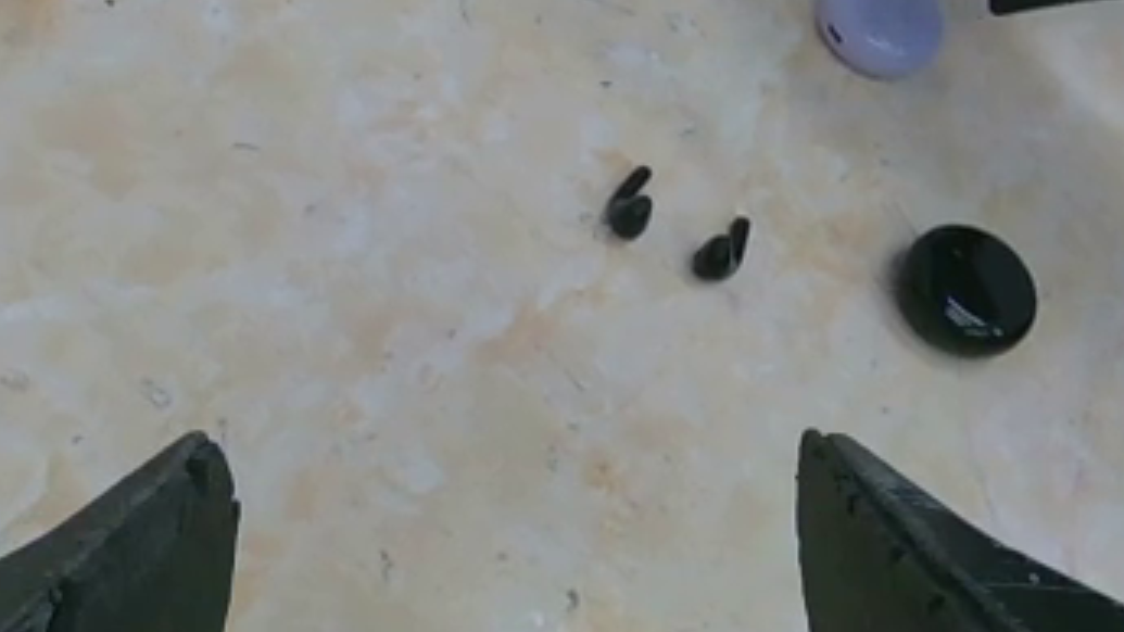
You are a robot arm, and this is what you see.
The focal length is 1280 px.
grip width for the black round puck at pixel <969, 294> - 1.9 in.
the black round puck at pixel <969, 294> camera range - 16.9 in.
